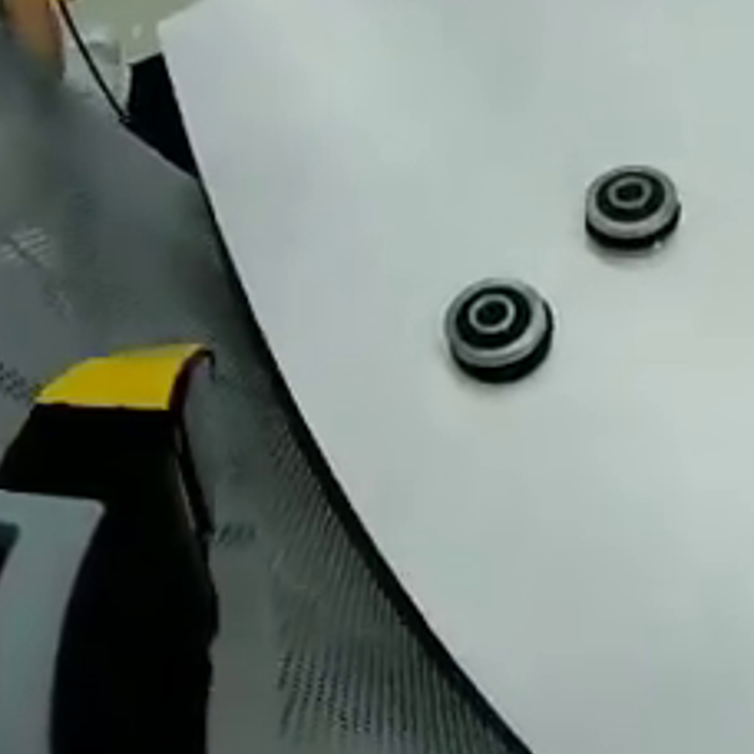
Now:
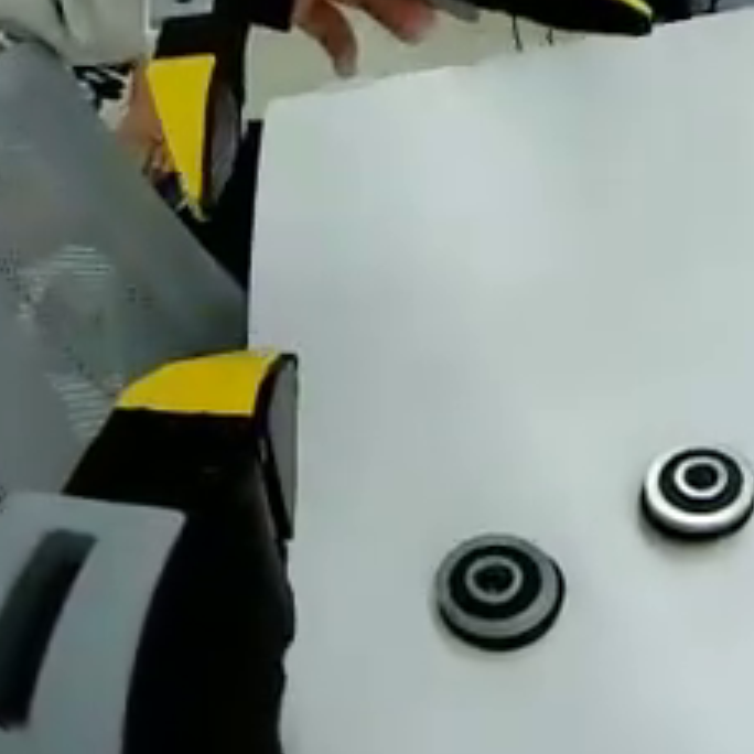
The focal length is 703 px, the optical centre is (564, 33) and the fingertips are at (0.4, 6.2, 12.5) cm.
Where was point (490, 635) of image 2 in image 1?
[498, 365]
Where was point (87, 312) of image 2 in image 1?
[78, 230]
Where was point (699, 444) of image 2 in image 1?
[623, 169]
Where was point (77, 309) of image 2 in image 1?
[69, 230]
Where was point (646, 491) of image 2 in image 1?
[588, 212]
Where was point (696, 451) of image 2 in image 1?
[622, 174]
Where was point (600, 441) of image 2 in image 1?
[539, 186]
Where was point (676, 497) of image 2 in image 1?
[613, 212]
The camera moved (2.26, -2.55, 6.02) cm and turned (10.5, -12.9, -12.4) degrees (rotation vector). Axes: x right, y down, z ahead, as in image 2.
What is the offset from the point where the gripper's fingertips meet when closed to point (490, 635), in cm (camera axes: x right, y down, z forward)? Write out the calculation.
Same point in image 1: (498, 365)
Lens distortion: too large to triangulate
Estimated depth ≈ 16.3 cm
Right of the camera ≈ -2.4 cm
Down from the camera ≈ 19.4 cm
Offset = (right, down, depth) − fingertips = (-2.4, 19.4, 16.3) − (0.4, 6.2, 12.5) = (-2.8, 13.2, 3.8) cm
Would the fingertips close on that exact spot? no
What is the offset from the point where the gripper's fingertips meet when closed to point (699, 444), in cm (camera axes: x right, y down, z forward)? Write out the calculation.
Same point in image 1: (623, 169)
Lens distortion: too large to triangulate
Estimated depth ≈ 23.2 cm
Right of the camera ≈ 5.1 cm
Down from the camera ≈ 15.7 cm
Offset = (right, down, depth) − fingertips = (5.1, 15.7, 23.2) − (0.4, 6.2, 12.5) = (4.7, 9.5, 10.7) cm
Would the fingertips close on that exact spot? no
